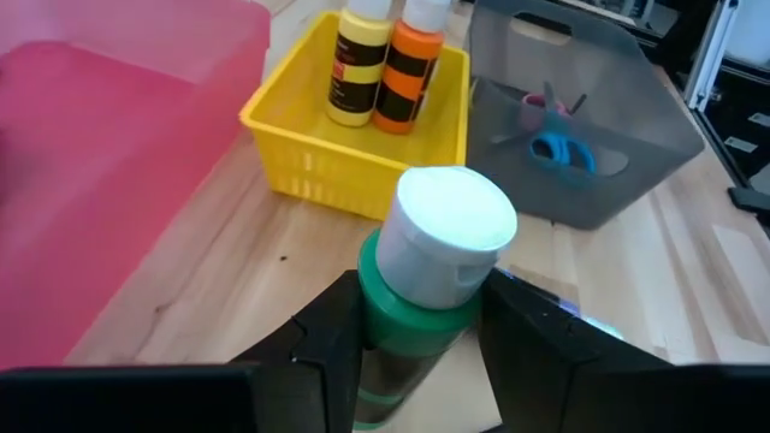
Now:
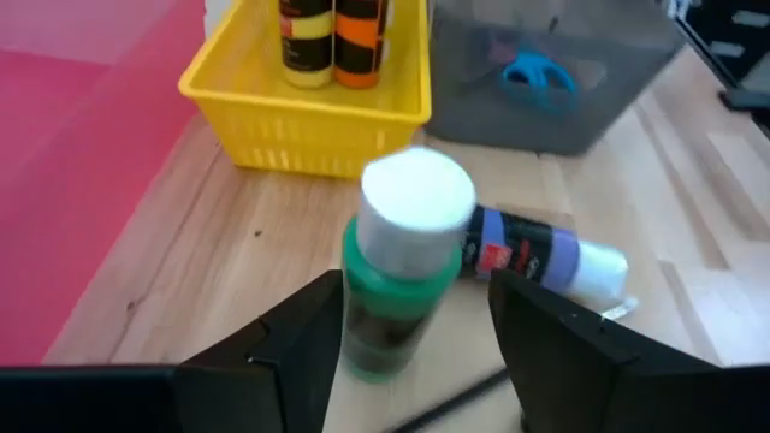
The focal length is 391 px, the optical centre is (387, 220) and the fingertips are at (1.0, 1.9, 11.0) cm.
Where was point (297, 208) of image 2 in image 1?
[322, 240]
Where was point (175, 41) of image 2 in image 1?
[243, 68]
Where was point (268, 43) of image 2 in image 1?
[320, 80]
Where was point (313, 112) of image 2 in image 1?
[349, 155]
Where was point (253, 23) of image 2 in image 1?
[309, 61]
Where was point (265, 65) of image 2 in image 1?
[314, 99]
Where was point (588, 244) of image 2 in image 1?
[590, 319]
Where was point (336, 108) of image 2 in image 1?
[370, 155]
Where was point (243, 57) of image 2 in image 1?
[296, 91]
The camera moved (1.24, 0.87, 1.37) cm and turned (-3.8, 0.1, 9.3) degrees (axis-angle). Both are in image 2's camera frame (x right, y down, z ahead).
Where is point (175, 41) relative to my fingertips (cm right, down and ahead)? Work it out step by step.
In image 1: (243, 68)
Lens distortion: small
Without the rotation = (243, 68) rotated by (3.8, -0.1, -9.3) degrees = (213, 64)
Parallax in x = 213 - 175 = 38 px
Pixels from centre = 213 - 387 = -174 px
Depth = (focal length * move right - pixels from centre * move ahead) / parallax = (391 * 1.24 - (-174) * 1.37) / 38 = (484.84 - (-238.38)) / 38 = 723.22 / 38 = 19.0 cm
Right of the camera: about -10.5 cm
Down from the camera: about -8.8 cm
From the fingertips = (right, down, depth) - fingertips = (-10.5, -8.8, 19.0) - (1.0, 1.9, 11.0) = (-11.5, -10.7, 8.0) cm
Between the fingers? no
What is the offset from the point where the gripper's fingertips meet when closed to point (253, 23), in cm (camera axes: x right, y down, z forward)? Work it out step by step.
In image 1: (309, 61)
Lens distortion: small, but the shift is too small to rely on once the turn is undone
Depth by eye: about 24.4 cm
Right of the camera: about -8.5 cm
Down from the camera: about -12.4 cm
From the fingertips = (right, down, depth) - fingertips = (-8.5, -12.4, 24.4) - (1.0, 1.9, 11.0) = (-9.5, -14.3, 13.4) cm
Between the fingers? no
